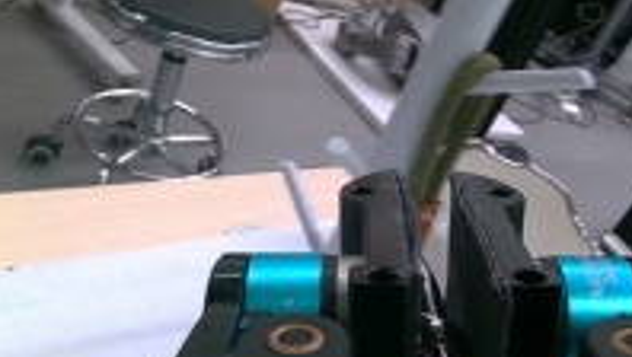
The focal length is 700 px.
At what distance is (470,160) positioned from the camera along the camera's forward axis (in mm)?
406

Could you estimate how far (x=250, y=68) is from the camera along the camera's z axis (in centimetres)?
218.8

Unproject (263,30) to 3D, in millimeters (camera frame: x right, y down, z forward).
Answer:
(-92, -266, 1261)

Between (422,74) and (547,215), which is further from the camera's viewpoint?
(547,215)

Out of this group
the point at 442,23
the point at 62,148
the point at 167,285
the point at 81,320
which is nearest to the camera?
the point at 442,23

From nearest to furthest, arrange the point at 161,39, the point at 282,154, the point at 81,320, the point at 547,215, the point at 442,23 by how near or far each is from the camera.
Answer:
the point at 442,23 < the point at 81,320 < the point at 547,215 < the point at 161,39 < the point at 282,154

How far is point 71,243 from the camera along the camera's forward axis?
15.98 inches

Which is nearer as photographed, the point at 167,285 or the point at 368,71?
the point at 167,285

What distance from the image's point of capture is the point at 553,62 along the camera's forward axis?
3.252 m

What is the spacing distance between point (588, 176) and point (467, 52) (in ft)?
7.999

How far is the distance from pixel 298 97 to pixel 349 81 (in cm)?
23.0

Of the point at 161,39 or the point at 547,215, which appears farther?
the point at 161,39

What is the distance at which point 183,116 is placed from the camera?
1.630 metres

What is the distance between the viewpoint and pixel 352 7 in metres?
3.011

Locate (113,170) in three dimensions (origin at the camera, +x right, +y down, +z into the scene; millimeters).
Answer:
(-379, -15, 1331)

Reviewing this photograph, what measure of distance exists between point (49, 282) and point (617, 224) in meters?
1.989

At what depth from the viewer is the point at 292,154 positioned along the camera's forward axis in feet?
6.048

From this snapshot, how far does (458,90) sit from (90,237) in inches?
10.20

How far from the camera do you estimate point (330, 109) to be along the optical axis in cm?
215.8

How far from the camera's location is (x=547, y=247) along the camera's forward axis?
43.6cm

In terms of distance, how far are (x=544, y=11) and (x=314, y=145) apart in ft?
2.647

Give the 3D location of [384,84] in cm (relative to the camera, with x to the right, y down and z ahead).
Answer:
(23.9, -32.2, 237.9)

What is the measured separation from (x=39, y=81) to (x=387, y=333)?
1.783m
